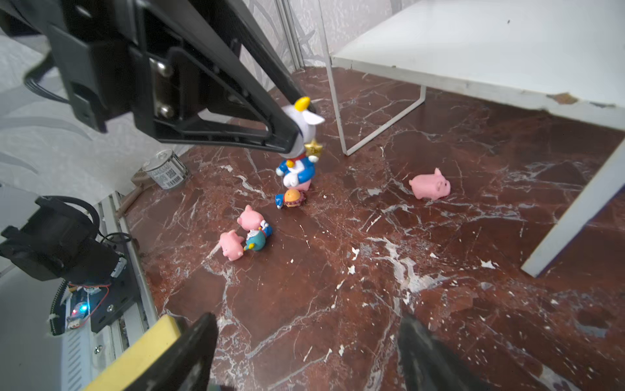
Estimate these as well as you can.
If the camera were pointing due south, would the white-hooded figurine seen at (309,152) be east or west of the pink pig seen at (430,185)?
east
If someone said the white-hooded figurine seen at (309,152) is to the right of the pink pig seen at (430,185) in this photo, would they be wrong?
yes
